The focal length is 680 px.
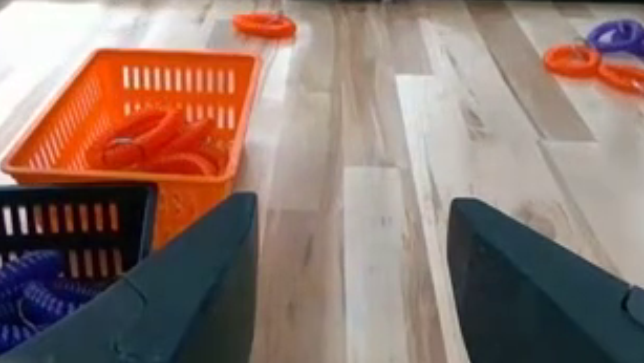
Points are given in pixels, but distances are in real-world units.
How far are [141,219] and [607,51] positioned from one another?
1.503 feet

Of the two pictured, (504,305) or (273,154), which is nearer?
(504,305)

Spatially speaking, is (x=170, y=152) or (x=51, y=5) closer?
(x=170, y=152)

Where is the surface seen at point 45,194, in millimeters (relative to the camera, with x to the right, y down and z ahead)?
(-126, 5, 307)

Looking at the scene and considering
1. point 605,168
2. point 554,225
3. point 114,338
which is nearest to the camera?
point 114,338

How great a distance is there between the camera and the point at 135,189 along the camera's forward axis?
30.9 centimetres

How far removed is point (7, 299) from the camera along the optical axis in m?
0.282

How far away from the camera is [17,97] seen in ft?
1.629

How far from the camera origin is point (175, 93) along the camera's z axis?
444mm

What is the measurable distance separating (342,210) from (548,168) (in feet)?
0.463

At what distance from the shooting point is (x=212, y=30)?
618 mm

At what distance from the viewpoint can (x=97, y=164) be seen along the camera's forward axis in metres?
0.394

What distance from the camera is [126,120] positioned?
17.18 inches

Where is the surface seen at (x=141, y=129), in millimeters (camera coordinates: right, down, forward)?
(-114, -33, 425)

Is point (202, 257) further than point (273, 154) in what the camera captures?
No

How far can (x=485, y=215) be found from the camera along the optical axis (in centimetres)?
10.0

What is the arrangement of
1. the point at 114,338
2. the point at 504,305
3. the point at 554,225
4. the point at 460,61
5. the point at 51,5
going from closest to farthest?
the point at 114,338
the point at 504,305
the point at 554,225
the point at 460,61
the point at 51,5

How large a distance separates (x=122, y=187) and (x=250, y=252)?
0.764 ft

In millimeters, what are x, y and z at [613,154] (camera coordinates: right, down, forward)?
(192, -19, 453)

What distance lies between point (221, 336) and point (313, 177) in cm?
34.3

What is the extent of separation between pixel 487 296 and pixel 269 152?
35.7 cm

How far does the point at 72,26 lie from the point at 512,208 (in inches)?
17.32

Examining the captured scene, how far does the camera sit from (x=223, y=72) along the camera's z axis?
436 mm
